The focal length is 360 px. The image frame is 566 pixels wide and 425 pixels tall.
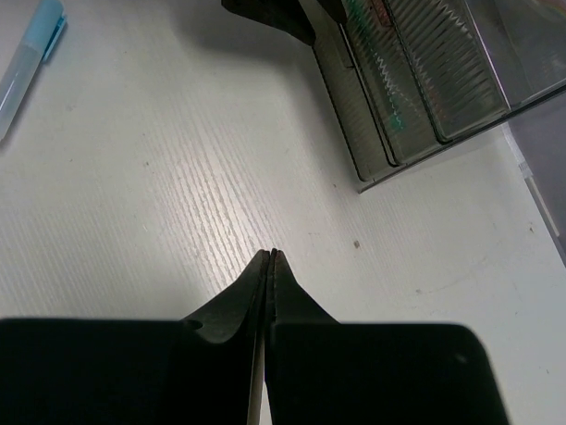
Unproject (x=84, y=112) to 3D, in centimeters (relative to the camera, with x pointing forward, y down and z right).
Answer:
(28.0, -7.7, -15.3)

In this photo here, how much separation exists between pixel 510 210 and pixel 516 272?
2.53 inches

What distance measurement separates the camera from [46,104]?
273 millimetres

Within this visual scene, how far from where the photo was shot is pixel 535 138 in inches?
15.11

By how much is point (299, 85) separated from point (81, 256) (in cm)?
23.1

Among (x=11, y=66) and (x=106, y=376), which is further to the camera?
(x=11, y=66)

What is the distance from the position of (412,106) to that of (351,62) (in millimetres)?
73

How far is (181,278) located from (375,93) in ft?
0.673

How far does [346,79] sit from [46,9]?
0.769 feet

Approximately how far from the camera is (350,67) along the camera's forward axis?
0.297 m

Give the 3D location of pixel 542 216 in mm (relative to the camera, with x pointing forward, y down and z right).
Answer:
(384, 4, 280)

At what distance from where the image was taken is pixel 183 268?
0.277 m

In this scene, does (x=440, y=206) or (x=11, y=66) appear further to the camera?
(x=440, y=206)

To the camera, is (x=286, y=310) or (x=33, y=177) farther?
(x=33, y=177)

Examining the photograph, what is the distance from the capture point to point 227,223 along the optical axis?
29.2 cm

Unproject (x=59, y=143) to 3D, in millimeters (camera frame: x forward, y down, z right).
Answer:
(271, -52, -167)

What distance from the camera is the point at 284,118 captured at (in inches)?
12.78

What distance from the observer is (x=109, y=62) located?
29.3 cm

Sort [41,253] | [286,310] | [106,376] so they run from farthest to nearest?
[41,253] > [286,310] > [106,376]

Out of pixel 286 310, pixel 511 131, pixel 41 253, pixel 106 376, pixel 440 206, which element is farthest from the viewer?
pixel 511 131

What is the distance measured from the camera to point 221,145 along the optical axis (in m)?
0.304

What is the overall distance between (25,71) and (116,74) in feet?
0.200

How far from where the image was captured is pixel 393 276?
32.3 centimetres
